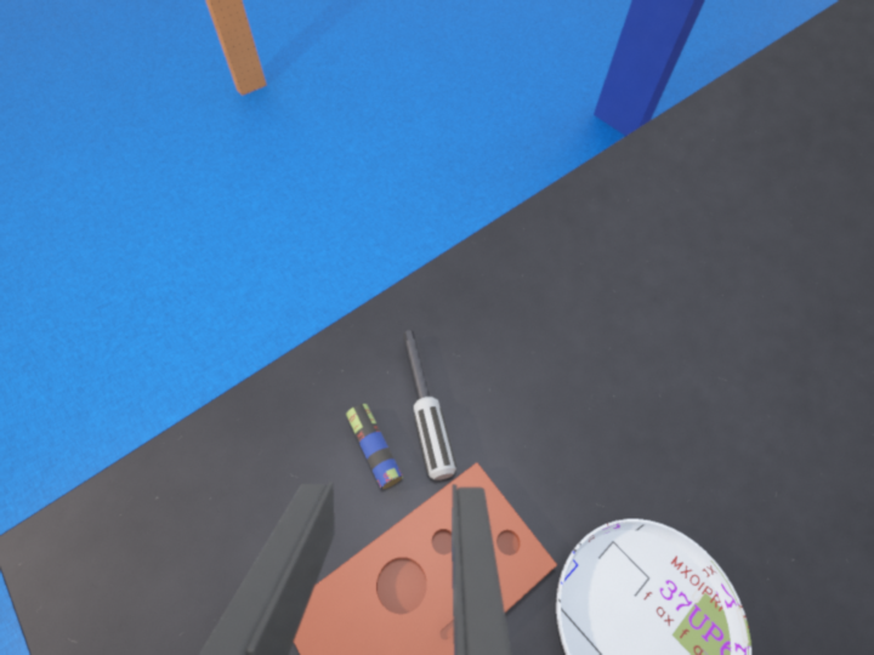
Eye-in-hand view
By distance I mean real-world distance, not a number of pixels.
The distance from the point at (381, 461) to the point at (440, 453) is 0.044 meters.
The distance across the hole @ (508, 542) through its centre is 0.016 meters.
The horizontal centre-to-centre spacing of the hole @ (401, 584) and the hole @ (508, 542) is 0.077 meters.
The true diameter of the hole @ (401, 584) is 0.033 meters.
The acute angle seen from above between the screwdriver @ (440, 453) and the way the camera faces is 16°.
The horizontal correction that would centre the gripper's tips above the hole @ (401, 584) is 0.008 meters.
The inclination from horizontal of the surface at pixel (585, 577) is 0°.
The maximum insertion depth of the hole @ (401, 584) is 0.008 meters.
